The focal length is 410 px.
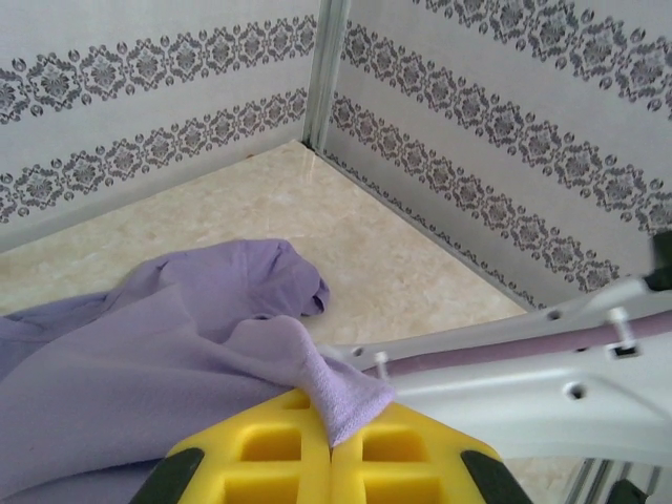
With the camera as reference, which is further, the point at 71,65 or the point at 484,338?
the point at 71,65

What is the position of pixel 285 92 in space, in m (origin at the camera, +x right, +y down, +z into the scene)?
(-0.083, -0.308, 0.780)

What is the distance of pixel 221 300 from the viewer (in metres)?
0.551

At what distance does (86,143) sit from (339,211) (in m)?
0.399

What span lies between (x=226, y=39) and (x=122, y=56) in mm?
161

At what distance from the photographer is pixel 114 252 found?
590 mm

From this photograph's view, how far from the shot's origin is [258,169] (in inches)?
30.56

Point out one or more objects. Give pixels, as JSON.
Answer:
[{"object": "t-shirt", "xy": [158, 357]}]

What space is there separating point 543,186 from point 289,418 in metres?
0.643

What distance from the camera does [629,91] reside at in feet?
1.600

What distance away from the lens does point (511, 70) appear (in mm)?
570

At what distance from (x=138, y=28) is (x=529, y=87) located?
527mm

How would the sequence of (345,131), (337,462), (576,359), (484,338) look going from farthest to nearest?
(345,131) > (484,338) > (576,359) > (337,462)

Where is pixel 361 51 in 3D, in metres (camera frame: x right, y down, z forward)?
(0.058, -0.363, 0.733)

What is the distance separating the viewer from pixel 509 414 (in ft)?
0.529

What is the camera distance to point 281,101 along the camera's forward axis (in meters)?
0.787

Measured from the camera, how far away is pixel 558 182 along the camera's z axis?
59.4cm

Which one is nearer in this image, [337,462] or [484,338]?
[337,462]
